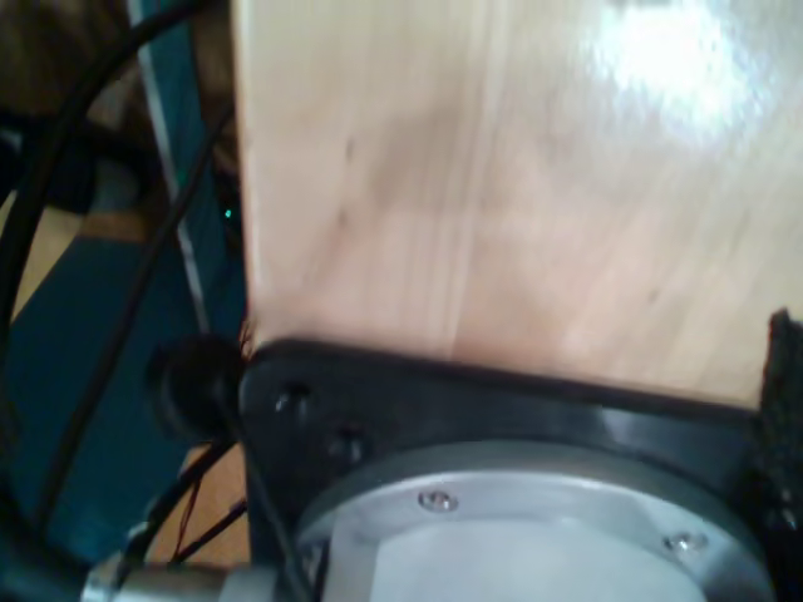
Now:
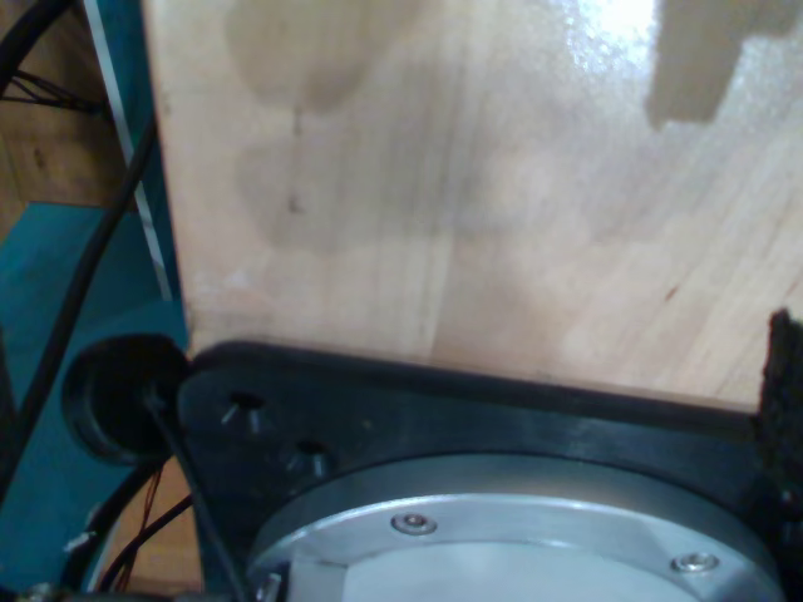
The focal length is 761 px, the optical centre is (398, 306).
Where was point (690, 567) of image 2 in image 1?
[682, 545]
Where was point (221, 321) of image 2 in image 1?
[279, 319]
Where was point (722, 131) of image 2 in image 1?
[685, 159]
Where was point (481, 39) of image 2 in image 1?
[492, 87]
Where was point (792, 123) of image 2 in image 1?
[741, 152]
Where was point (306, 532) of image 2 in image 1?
[345, 507]
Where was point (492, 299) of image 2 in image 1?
[504, 300]
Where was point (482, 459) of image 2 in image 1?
[496, 440]
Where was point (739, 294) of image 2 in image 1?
[711, 296]
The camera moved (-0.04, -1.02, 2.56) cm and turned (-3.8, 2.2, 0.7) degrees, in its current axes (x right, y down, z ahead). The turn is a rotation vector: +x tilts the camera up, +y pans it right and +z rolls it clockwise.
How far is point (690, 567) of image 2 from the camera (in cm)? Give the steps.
Same point in image 1: (682, 545)
Lens distortion: small
With the camera's turn undone = (682, 545) rotated by (3.8, -2.2, -0.7) degrees = (647, 485)
Disparity in y = 485 - 567 = -82 px
Pixels from centre = 485 - 306 = 179 px
Depth = (focal length · move down - pixels from centre · move ahead) / disparity = (761 · (-1.02) - 179 · 2.56) / (-82) = (-776.22 - 458.24) / (-82) = -1234.46 / (-82) = 15.1 cm
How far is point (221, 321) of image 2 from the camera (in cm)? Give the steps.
Same point in image 1: (279, 319)
Lens distortion: small
With the camera's turn undone = (279, 319) rotated by (3.8, -2.2, -0.7) degrees = (249, 270)
Disparity in y = 270 - 321 = -51 px
Pixels from centre = 270 - 306 = -36 px
Depth = (focal length · move down - pixels from centre · move ahead) / disparity = (761 · (-1.02) - (-36) · 2.56) / (-51) = (-776.22 - (-92.16)) / (-51) = -684.06 / (-51) = 13.4 cm
